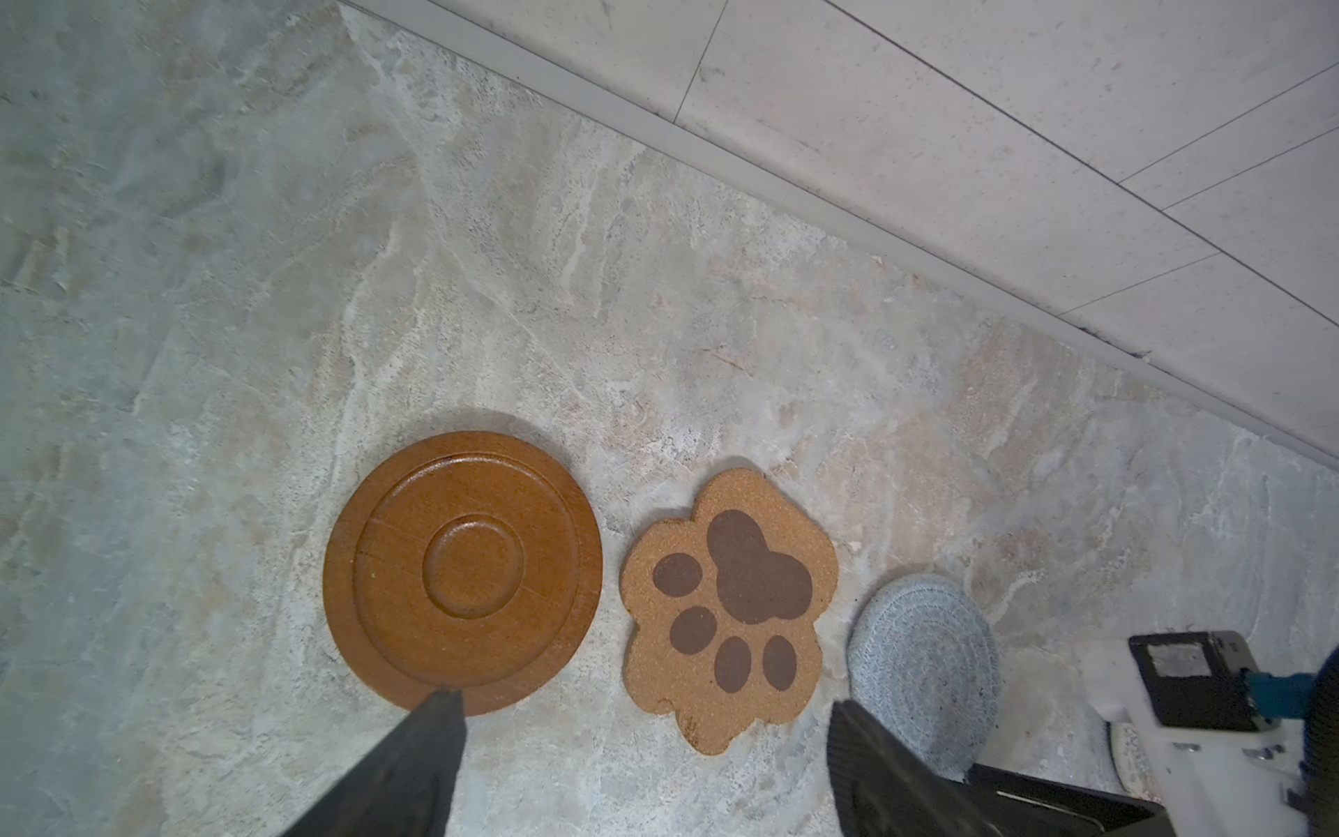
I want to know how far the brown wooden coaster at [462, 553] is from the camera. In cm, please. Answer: It's roughly 19.9 centimetres from the lens.
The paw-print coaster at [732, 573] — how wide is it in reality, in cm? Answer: 11.8 centimetres wide.
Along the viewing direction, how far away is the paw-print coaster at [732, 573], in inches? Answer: I'd say 9.3 inches.
